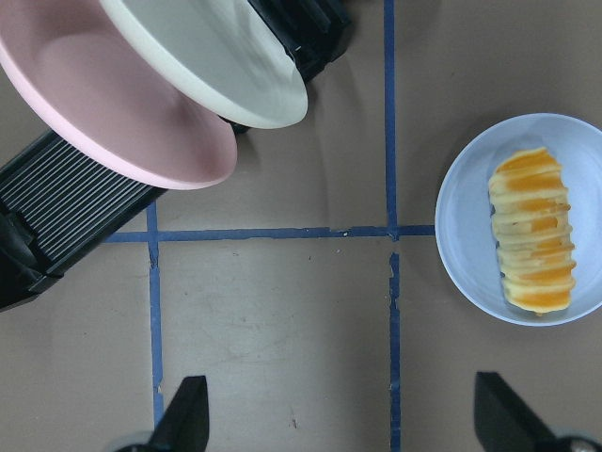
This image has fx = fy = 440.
- length of the bread: 15 cm
- real distance the plate @ (462, 217) to the bread @ (533, 232): 6 cm
